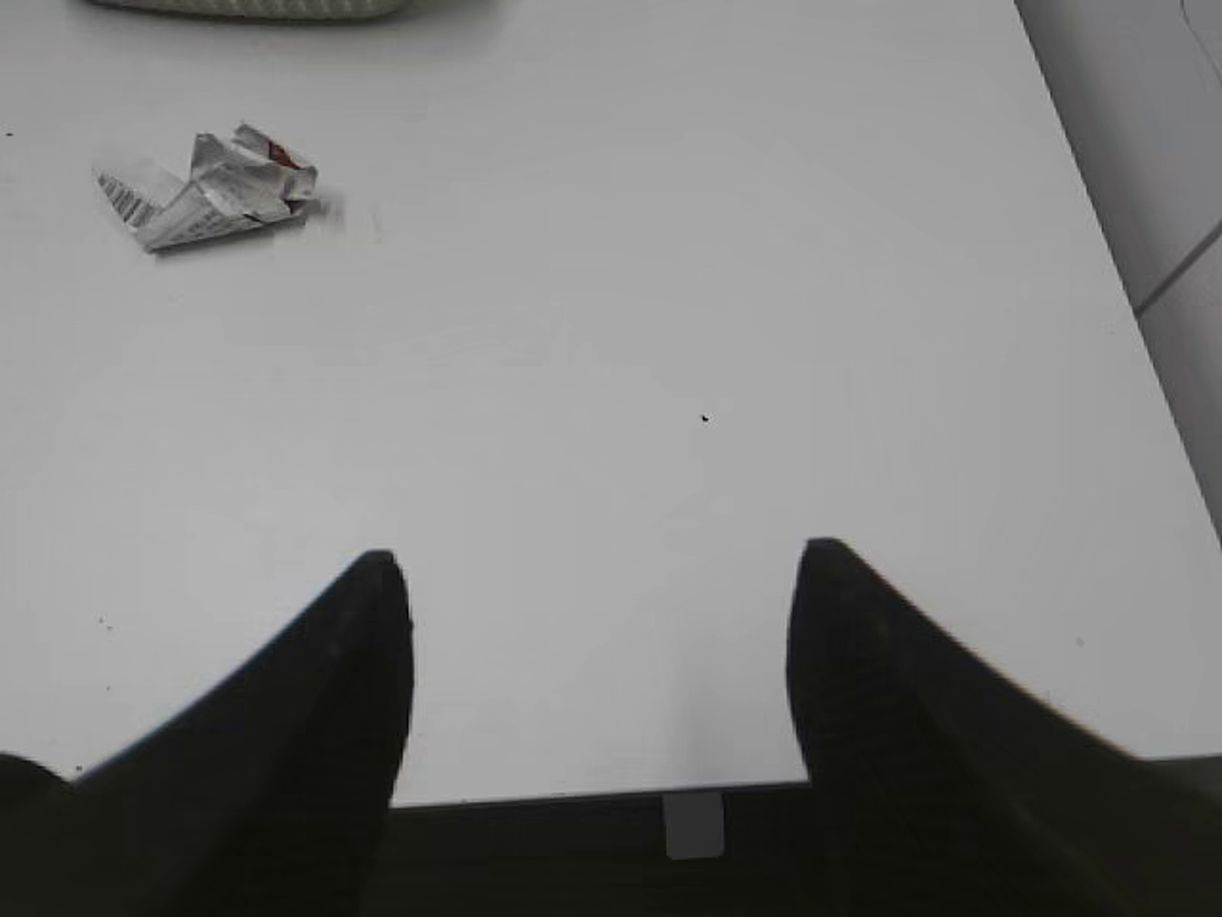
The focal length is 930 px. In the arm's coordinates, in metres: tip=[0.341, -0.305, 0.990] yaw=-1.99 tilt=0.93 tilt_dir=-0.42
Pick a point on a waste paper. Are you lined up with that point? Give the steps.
Waste paper: at (209, 190)
Spot straight below the gripper: (599, 809)
Gap right in the picture: about -0.154 m
Gap up in the picture: about 0.228 m
Picture right, in the arm's axes = (cos(yaw), sin(yaw)) = (cos(-1.99), sin(-1.99)) = (-0.407, -0.913)
Picture up, in the arm's axes = (-sin(yaw), cos(yaw)) = (0.913, -0.407)
Move = gap right * picture right + gap up * picture up = -0.154 * (-0.407, -0.913) + 0.228 * (0.913, -0.407) = (0.271, 0.048) m
Target = tip + move = (0.341, -0.305) + (0.271, 0.048) = (0.612, -0.257) m
Length of the move = sqrt(0.271^2 + 0.048^2) = 0.275 m
Lined up (within 0.02 m)? 0.275 >= 0.02, so no
